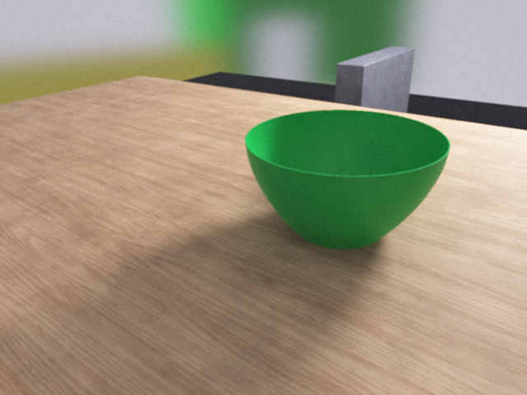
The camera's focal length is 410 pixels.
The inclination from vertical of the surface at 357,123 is 12°.
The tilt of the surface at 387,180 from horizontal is 84°.
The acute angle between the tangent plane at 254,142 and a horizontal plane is 79°.
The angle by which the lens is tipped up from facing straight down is 63°.
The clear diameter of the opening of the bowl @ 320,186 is 21.8 centimetres.
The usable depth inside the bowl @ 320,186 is 11.2 centimetres.
